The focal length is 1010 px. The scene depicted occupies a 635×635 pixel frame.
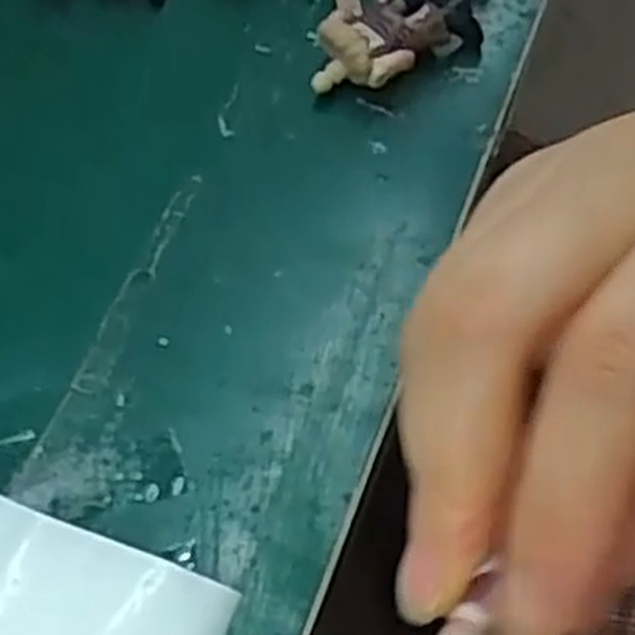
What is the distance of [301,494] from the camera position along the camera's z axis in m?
0.279

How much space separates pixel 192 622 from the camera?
0.847ft

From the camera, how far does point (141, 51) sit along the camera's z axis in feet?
1.212

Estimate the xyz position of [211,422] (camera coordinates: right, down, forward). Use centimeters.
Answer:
(-2.9, 3.0, 29.1)

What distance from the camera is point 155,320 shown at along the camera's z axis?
31.1 centimetres

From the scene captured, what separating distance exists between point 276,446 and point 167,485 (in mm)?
31

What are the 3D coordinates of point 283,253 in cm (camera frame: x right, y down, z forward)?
(-1.0, -2.0, 32.1)

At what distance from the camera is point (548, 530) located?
0.474 ft

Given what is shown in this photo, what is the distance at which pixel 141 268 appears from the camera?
12.63 inches

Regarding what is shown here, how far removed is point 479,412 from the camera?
0.503 ft

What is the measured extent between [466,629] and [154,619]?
122 millimetres

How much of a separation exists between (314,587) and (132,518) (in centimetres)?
5.3

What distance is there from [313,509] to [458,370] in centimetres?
13.2

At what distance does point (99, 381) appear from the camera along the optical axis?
0.988 feet

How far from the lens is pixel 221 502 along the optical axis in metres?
0.279

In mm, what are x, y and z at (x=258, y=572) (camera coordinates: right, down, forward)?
(-15, 67, 268)
